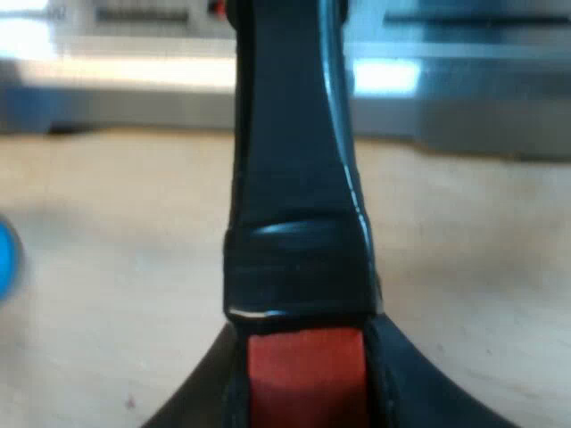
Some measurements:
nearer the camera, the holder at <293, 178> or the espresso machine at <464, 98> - The holder.
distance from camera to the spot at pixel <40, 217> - 10.0in.
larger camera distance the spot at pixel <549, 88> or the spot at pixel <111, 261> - The spot at pixel <111, 261>.
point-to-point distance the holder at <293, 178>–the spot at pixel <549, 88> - 5.5in.
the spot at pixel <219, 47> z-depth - 8.1in.
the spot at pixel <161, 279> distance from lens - 9.5in.
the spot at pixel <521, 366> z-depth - 8.6in.
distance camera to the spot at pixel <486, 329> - 8.8in.
